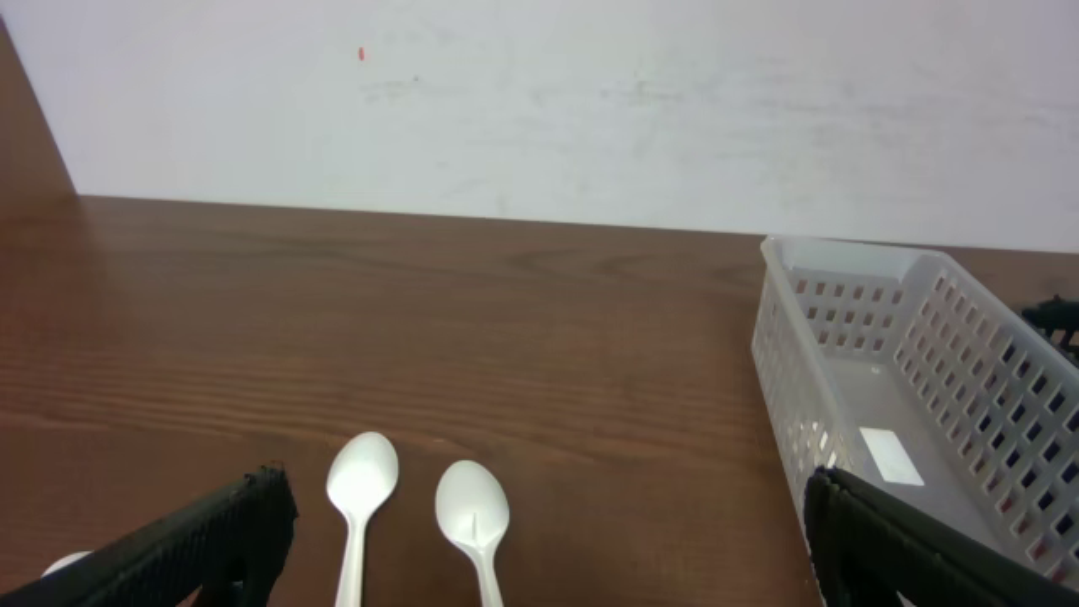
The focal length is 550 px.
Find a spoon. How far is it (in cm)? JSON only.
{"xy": [469, 498], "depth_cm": 29.1}
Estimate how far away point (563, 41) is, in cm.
50.4
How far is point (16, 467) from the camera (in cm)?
29.5
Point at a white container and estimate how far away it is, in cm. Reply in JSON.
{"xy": [897, 353], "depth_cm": 37.9}
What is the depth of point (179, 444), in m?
0.315
